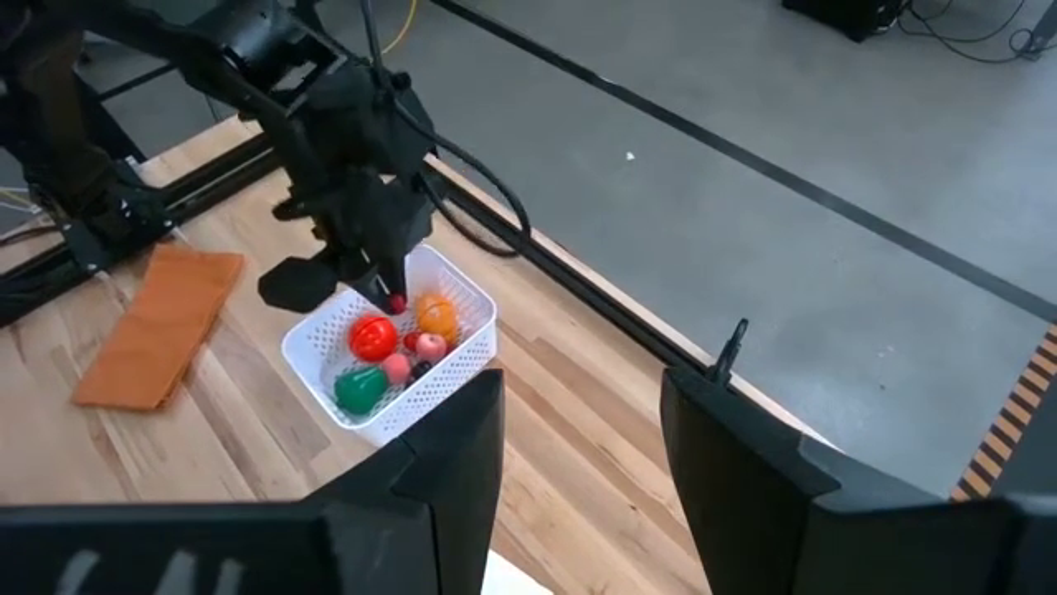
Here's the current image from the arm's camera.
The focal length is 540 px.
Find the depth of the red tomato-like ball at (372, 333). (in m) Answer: 0.597m
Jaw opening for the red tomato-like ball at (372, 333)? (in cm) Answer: 5.4cm
